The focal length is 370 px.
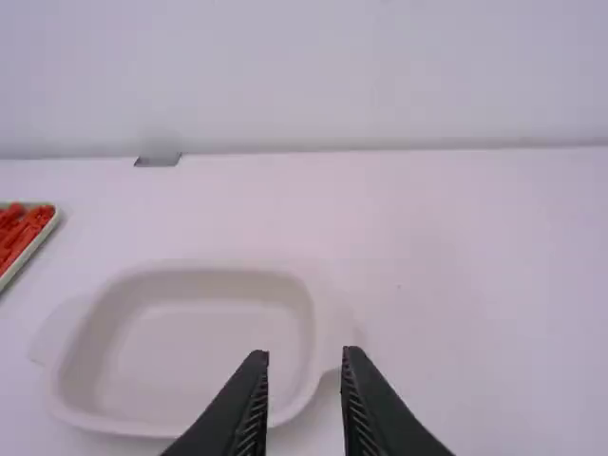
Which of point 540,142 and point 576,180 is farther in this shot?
point 540,142

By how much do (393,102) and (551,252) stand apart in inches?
11.20

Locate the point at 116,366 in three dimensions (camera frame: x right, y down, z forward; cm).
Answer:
(-15.2, 10.8, 29.8)

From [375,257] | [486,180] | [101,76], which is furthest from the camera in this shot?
[101,76]

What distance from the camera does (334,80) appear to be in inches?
20.08

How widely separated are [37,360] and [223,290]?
160 mm

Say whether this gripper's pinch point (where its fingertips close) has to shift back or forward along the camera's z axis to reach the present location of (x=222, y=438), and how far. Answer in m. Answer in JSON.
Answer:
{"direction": "back", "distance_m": 0.039}

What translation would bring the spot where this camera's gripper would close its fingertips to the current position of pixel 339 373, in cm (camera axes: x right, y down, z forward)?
(2.6, 7.4, 19.1)

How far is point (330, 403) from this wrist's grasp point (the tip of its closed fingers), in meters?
0.198

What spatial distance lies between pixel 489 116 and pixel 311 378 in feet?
1.557

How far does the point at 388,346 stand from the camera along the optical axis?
11.96 inches

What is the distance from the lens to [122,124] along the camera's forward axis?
1.827 feet

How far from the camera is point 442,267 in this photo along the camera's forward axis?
0.367 meters

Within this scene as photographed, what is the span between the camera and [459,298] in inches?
13.27

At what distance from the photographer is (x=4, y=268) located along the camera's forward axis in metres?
0.366

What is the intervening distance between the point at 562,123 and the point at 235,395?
2.106 ft

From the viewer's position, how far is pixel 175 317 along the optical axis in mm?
332

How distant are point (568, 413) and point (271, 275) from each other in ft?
0.799

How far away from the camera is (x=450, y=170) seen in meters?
0.497

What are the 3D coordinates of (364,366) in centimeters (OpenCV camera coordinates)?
(1.3, 2.9, 8.1)

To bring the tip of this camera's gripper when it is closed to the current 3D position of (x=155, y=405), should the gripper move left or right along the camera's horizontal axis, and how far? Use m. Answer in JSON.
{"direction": "left", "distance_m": 0.111}

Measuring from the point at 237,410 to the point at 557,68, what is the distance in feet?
1.990

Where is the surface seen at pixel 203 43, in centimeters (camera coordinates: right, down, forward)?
(-13.3, -24.7, 48.3)

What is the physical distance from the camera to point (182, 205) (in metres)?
0.458

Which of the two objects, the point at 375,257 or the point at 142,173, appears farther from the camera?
the point at 142,173

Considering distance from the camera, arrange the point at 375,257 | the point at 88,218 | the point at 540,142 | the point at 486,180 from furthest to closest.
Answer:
the point at 540,142 > the point at 486,180 > the point at 88,218 > the point at 375,257
